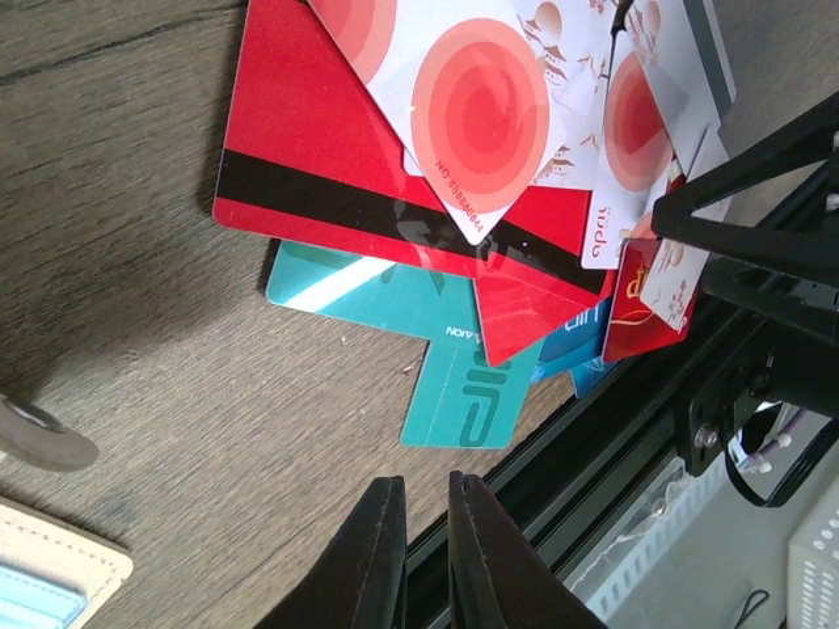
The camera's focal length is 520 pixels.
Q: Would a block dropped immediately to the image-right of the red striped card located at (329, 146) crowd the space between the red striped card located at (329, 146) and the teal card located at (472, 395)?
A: yes
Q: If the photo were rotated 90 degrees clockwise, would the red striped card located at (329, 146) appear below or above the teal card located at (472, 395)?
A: above
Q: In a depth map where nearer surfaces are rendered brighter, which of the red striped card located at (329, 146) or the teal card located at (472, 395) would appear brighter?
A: the red striped card
